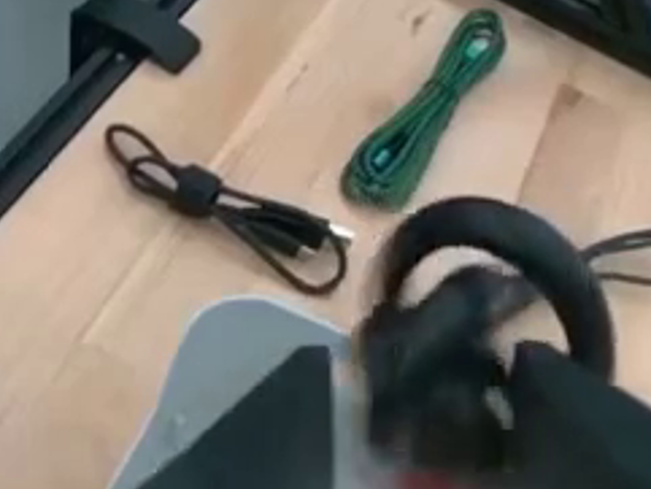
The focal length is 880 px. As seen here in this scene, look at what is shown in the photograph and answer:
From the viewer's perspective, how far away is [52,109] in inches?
16.09

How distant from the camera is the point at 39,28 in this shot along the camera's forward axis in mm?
1527

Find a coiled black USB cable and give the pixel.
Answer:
[474, 322]

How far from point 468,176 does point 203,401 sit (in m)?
0.205

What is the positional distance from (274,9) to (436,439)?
40.3 cm

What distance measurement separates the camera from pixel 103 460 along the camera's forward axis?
0.324m

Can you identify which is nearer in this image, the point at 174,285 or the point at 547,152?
the point at 174,285

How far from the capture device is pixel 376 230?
1.354 ft

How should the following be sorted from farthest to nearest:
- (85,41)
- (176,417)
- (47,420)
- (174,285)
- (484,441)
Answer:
(85,41)
(174,285)
(47,420)
(176,417)
(484,441)

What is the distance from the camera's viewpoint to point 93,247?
1.223ft

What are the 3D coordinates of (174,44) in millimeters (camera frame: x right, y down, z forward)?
(-76, -101, 440)

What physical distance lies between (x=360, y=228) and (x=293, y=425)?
1.094ft

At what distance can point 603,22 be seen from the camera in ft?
1.744

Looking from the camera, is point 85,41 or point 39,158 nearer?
point 39,158

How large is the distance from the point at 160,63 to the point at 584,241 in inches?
9.17

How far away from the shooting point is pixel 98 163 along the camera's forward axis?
39.7cm

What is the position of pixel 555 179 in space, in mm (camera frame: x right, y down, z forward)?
(123, -35, 463)

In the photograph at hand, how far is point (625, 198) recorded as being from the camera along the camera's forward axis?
0.469m
